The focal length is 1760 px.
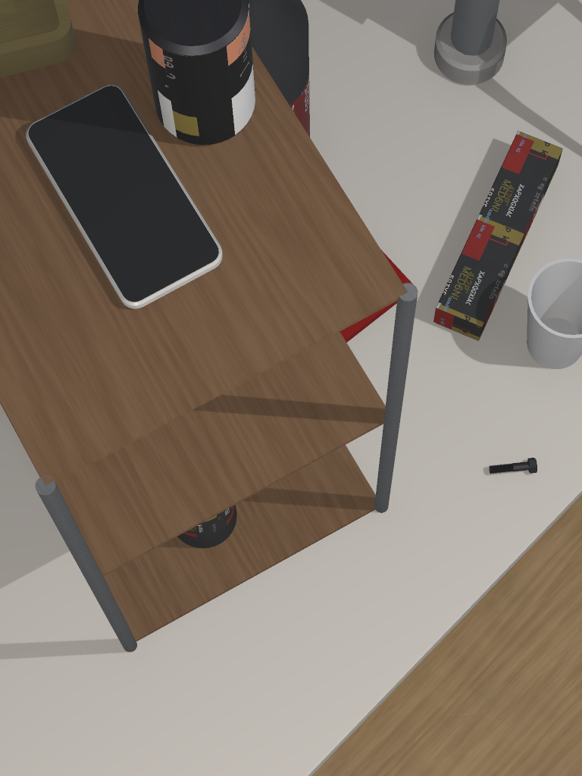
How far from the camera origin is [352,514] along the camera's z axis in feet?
5.182

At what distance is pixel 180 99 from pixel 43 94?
120 mm

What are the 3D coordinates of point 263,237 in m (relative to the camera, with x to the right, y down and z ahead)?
(-0.018, -0.096, 1.123)

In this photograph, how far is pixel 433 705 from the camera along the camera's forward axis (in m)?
2.469

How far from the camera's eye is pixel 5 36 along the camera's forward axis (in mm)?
1171

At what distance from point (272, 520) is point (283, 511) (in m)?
0.014

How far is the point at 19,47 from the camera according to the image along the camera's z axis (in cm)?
114.0

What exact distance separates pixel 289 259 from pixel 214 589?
51.7 centimetres

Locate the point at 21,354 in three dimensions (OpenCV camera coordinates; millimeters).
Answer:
(-169, -21, 1099)

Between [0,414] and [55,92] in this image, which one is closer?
[55,92]

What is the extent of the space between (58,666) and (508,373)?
1.602ft

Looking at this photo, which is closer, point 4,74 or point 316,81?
point 4,74

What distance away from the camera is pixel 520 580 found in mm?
2526

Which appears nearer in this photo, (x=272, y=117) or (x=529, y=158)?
(x=272, y=117)

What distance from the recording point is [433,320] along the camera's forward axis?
5.399 feet

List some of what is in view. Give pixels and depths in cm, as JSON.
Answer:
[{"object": "box", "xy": [497, 236], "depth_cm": 163.1}, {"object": "can", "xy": [199, 66], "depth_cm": 104.5}]

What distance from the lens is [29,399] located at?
3.573 feet

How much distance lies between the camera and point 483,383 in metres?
1.625
